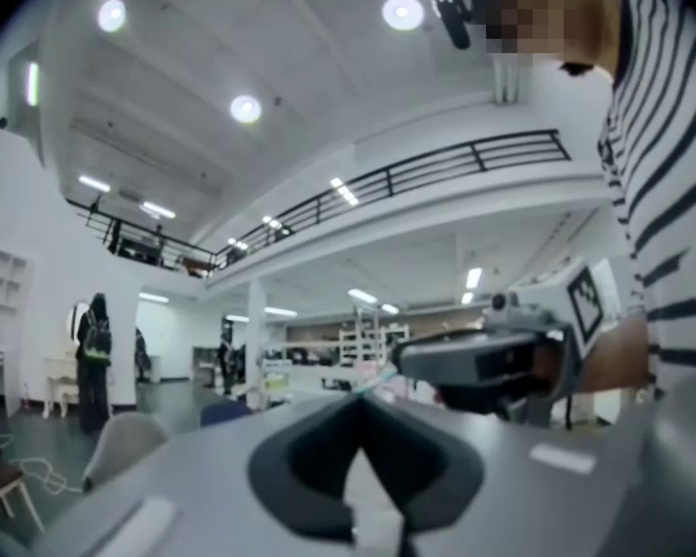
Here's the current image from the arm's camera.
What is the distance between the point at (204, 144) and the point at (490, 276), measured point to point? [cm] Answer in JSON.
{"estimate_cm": 732}
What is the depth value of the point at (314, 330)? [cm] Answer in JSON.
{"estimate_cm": 710}
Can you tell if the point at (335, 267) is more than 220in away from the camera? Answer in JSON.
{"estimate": false}
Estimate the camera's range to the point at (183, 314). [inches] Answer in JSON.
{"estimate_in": 177}
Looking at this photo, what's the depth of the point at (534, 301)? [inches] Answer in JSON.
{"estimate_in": 5}
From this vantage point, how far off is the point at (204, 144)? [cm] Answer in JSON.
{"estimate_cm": 376}
